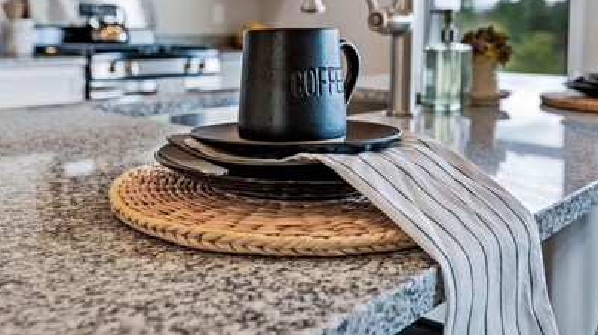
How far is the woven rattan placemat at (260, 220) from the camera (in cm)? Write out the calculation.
Opposite edges: (107, 195), (415, 246)
Real span: about 25.4 cm
Apparent span = sqrt((415 - 107)^2 + (246 - 195)^2) = 312 px
Focal length: about 650 px
Depth = focal length * real span / apparent span = 650 * 25.4 / 312 = 52.9 cm
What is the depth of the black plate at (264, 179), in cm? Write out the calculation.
Opposite edges: (155, 156), (358, 195)
Real span: about 18.7 cm
Apparent span = sqrt((358 - 155)^2 + (195 - 156)^2) = 207 px
Depth = focal length * real span / apparent span = 650 * 18.7 / 207 = 58.7 cm
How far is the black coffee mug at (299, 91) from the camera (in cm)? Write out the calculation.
Opposite edges: (240, 85), (356, 84)
Real span: about 11.0 cm
Apparent span = sqrt((356 - 240)^2 + (85 - 84)^2) = 116 px
Depth = focal length * real span / apparent span = 650 * 11.0 / 116 = 61.6 cm
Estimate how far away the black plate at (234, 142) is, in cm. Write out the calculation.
Opposite edges: (193, 138), (401, 134)
Real span: about 20.3 cm
Apparent span = sqrt((401 - 193)^2 + (138 - 134)^2) = 208 px
Depth = focal length * real span / apparent span = 650 * 20.3 / 208 = 63.4 cm
